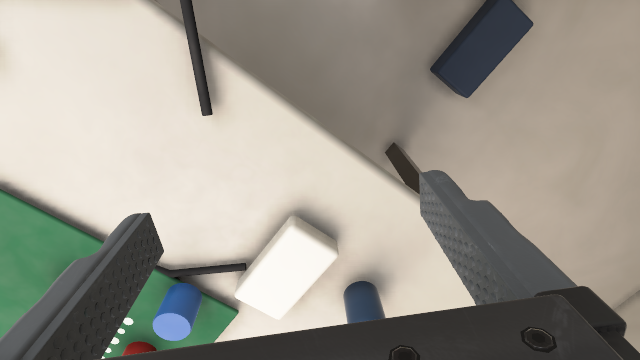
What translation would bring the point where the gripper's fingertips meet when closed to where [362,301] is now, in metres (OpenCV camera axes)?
(0.079, 0.173, 0.403)

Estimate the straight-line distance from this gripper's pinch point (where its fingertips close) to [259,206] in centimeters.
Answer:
39.5

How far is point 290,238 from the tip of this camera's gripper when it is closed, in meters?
0.373

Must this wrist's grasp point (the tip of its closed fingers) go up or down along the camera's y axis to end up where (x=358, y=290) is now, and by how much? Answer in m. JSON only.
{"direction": "down", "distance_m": 0.164}

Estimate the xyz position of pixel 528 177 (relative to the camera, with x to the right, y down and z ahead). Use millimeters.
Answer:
(795, -10, 1373)

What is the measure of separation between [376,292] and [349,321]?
0.071 m

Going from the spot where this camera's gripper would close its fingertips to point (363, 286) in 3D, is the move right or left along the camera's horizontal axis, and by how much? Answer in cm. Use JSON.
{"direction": "right", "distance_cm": 8.4}

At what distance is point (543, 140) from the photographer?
131.5cm

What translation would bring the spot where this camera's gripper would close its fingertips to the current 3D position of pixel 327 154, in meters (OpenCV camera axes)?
(0.024, -0.050, 0.359)

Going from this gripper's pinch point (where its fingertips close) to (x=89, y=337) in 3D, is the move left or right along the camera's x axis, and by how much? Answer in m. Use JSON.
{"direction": "left", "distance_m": 0.052}

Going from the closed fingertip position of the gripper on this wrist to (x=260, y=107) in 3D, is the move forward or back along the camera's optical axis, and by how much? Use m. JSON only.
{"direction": "forward", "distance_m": 0.328}

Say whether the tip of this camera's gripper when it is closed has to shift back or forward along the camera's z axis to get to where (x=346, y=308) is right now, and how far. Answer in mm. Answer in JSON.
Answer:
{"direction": "forward", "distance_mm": 420}

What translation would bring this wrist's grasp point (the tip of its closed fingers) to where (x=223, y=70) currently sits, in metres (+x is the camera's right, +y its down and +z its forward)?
(-0.109, -0.153, 0.307)

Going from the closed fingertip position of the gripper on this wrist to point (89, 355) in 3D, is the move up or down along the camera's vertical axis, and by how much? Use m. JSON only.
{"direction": "down", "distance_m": 0.036}

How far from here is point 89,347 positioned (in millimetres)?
102

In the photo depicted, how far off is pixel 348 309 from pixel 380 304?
51mm

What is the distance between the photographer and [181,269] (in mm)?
567

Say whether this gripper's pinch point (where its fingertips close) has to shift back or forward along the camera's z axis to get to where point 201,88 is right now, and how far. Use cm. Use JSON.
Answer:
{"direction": "forward", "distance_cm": 29.0}

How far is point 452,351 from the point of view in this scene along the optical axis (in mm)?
55

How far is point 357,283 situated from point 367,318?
0.252ft
